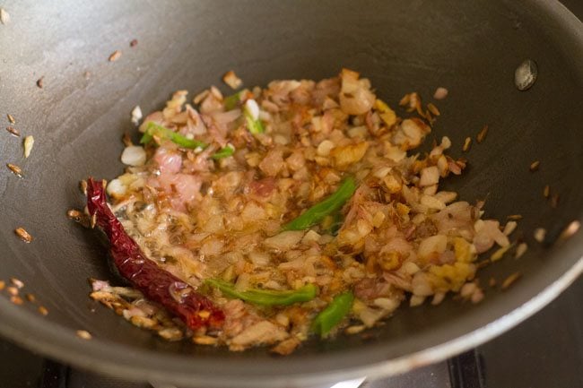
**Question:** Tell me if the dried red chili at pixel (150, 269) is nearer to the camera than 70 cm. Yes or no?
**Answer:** Yes.

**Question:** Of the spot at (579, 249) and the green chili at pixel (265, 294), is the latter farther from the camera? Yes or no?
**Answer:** Yes.

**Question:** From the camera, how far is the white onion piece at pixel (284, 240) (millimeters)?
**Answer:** It's roughly 332 mm from the lens.

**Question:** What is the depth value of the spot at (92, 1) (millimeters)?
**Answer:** Approximately 356 mm.

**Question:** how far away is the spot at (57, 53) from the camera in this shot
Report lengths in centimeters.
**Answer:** 35.0 cm or so.

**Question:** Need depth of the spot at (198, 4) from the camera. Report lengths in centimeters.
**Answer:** I'd say 37.3 cm.

